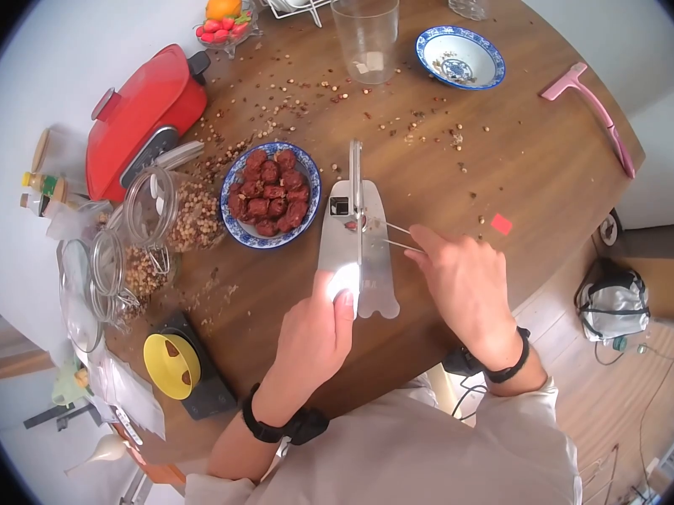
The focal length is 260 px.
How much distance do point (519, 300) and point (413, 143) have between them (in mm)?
281

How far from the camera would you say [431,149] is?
0.330 metres

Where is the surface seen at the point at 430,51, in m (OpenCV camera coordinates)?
(0.153, -0.340, 0.317)

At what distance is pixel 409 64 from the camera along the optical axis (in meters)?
0.331

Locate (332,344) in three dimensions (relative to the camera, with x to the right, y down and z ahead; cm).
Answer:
(-0.5, 8.7, 23.3)

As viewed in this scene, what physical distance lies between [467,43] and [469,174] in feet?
0.848

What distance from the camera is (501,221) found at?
313 millimetres

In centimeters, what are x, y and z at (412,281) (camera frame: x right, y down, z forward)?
(10.2, 3.9, 34.0)

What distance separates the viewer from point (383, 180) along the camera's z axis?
0.344 meters

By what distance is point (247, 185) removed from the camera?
313 millimetres

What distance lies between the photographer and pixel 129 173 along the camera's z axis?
1.134 ft

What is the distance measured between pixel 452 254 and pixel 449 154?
0.194 metres

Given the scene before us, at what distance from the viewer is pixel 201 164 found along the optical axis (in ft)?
1.293

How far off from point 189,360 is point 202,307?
97 mm

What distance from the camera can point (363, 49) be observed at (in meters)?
0.325

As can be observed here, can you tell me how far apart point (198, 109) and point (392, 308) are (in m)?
0.468

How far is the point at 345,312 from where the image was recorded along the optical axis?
9.35 inches
